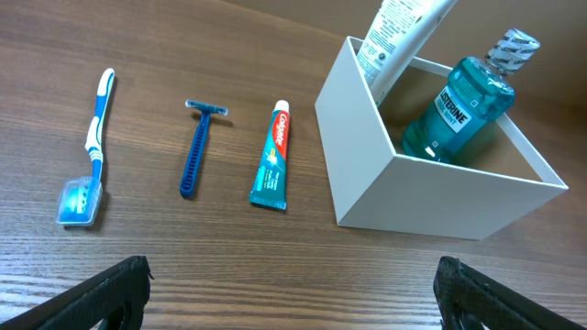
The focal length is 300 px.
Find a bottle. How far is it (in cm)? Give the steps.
Pixel: (475, 97)
Endpoints: (447, 78), (497, 118)
Apparent size = sqrt((497 - 447)^2 + (118 - 78)^2) = 64 px
Actual size: about 6.8 cm
Distance = focal length * actual size / apparent size = 300 * 6.8 / 64 = 31.9 cm
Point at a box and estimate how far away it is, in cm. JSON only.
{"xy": [400, 192], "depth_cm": 24.9}
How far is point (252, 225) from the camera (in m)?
0.258
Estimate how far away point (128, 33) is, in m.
0.380
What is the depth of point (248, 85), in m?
0.389
